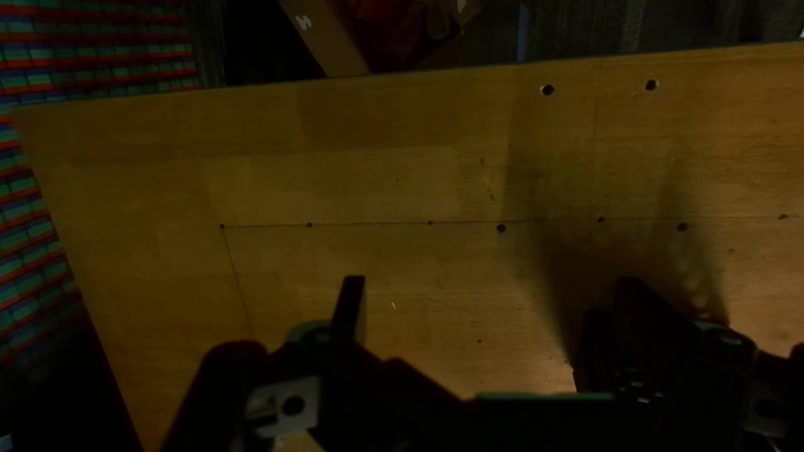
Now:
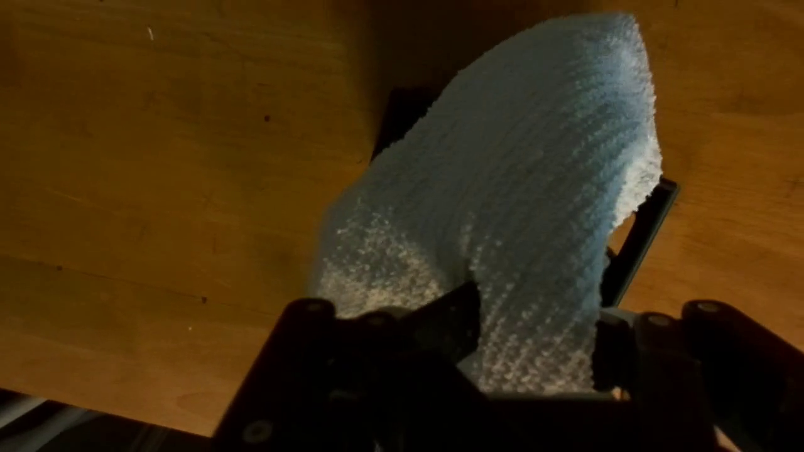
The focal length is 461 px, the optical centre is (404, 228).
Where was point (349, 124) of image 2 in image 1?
[539, 337]
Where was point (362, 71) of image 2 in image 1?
[543, 305]
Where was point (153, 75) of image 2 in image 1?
[397, 327]
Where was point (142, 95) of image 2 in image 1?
[391, 339]
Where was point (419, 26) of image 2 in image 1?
[582, 274]
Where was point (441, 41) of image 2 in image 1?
[599, 280]
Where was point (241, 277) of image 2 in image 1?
hidden
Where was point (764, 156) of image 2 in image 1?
out of view
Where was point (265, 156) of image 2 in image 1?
[480, 362]
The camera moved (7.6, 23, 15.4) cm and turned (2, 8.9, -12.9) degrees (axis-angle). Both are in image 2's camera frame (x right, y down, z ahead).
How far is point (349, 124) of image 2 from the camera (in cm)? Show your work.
Same point in image 1: (539, 337)
Lens distortion: small
Without the rotation = (539, 337) rotated by (-2, -8.9, 12.9) degrees = (437, 370)
Shift in y = 370 - 124 = 246 px
Pixels from centre = 370 - 228 = 142 px
Depth = (focal length * move down - pixels from centre * move ahead) / shift = (461 * 23 - 142 * 15.4) / 246 = (10603 - 2186.8) / 246 = 8416.2 / 246 = 34.2 cm
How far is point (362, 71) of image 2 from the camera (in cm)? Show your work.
Same point in image 1: (543, 305)
Lens distortion: small
Without the rotation = (543, 305) rotated by (-2, -8.9, 12.9) degrees = (447, 340)
Shift in y = 340 - 71 = 269 px
Pixels from centre = 340 - 228 = 112 px
Depth = (focal length * move down - pixels from centre * move ahead) / shift = (461 * 23 - 112 * 15.4) / 269 = (10603 - 1724.8) / 269 = 8878.2 / 269 = 33.0 cm
